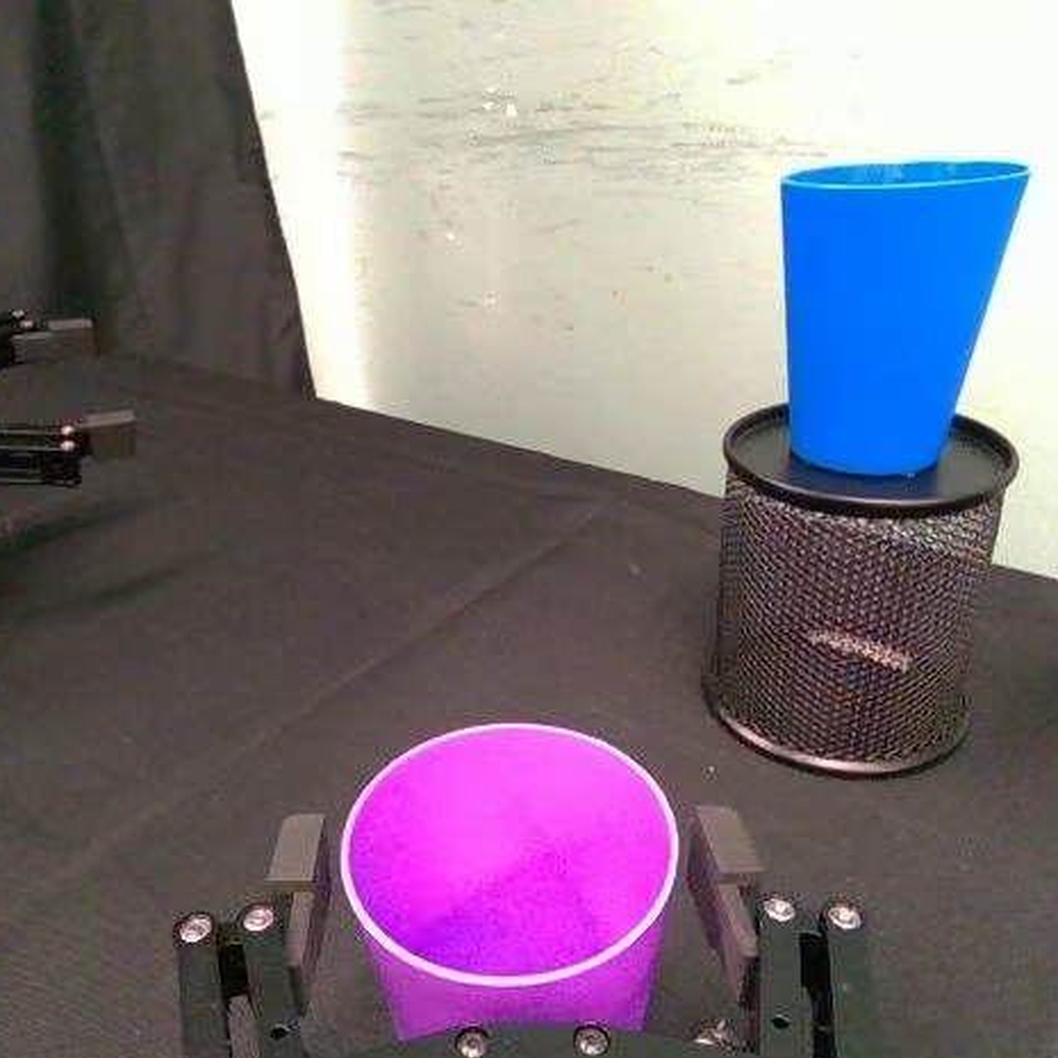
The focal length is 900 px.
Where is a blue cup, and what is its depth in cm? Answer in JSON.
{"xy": [893, 244], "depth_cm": 22.1}
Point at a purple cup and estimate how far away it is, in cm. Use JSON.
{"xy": [508, 854], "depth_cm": 17.2}
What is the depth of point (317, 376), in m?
1.14
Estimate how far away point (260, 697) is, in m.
0.35
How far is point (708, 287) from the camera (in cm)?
75.0
